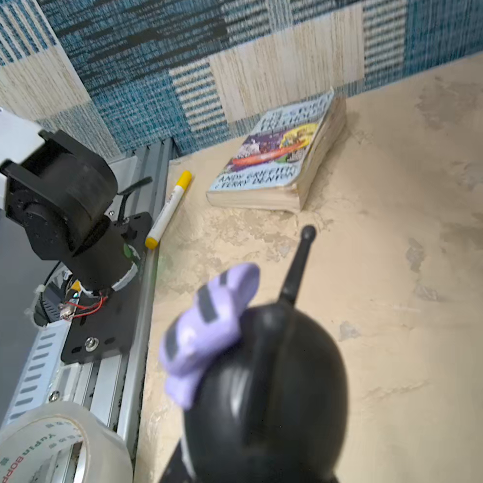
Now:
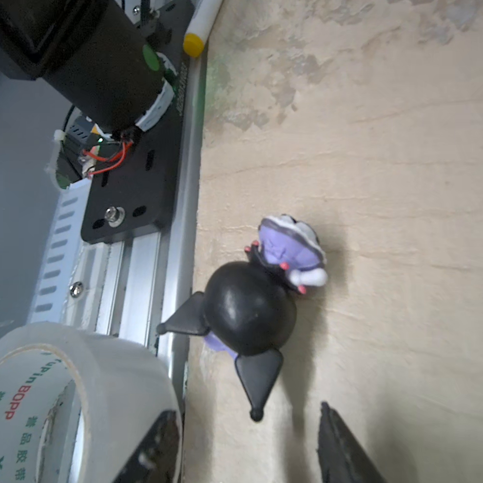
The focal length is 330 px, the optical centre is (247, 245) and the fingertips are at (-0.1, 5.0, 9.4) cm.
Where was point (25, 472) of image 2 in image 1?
out of view
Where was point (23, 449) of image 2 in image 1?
out of view
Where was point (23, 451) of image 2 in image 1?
out of view
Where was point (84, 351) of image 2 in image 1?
[89, 418]
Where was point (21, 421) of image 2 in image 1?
out of view
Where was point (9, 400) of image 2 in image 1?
[8, 467]
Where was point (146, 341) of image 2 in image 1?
[109, 427]
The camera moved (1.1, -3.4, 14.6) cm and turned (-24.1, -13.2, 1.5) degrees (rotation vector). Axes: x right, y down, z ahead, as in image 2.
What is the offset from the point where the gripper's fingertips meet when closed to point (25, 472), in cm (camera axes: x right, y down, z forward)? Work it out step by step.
In image 1: out of view, so can't triangulate
Depth ≈ 16.5 cm
Right of the camera ≈ -11.2 cm
Down from the camera ≈ 10.7 cm
From the fingertips = (right, down, depth) − fingertips = (-11.2, 10.7, 16.5) − (-0.1, 5.0, 9.4) = (-11.1, 5.7, 7.1) cm
Would the fingertips close on that exact spot? no
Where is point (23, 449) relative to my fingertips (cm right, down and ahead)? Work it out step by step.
In image 1: out of view, so can't triangulate
Depth ≈ 16.7 cm
Right of the camera ≈ -11.4 cm
Down from the camera ≈ 9.7 cm
From the fingertips = (right, down, depth) − fingertips = (-11.4, 9.7, 16.7) − (-0.1, 5.0, 9.4) = (-11.3, 4.7, 7.3) cm
Would the fingertips close on that exact spot? no
